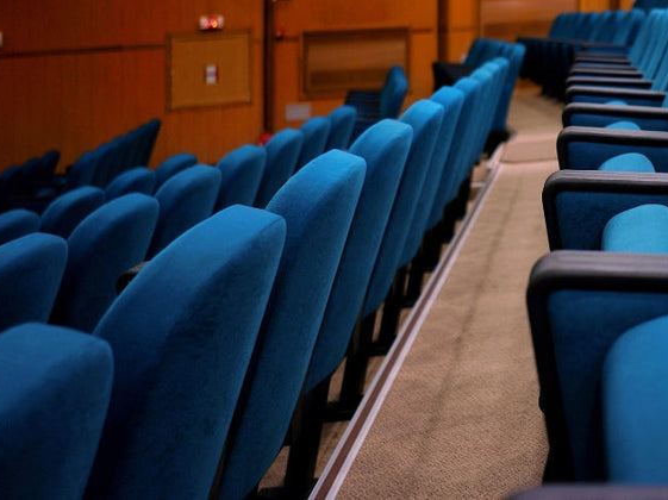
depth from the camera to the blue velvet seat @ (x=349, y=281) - 3.07 meters
